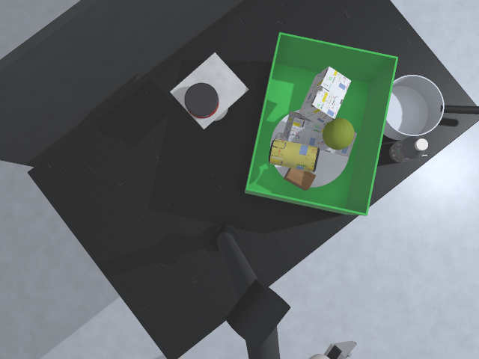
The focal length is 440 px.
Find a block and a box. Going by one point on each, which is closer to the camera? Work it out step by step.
Block: pixel (299, 178), depth ≈ 122.3 cm
Box: pixel (325, 96), depth ≈ 107.7 cm
Depths: 107.7 < 122.3
Answer: box
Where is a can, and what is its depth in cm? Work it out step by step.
Position in the image: (293, 155)
Edges: (269, 150), (317, 160)
Apparent size = √((317 - 269)² + (160 - 150)²) = 49 px
Real size ≈ 12.1 cm
Distance from the camera = focal length × real size / apparent size = 440 × 12.1 / 49 = 108.7 cm
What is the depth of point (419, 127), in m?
1.304
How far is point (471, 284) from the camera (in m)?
1.935
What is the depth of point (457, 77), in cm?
199.5
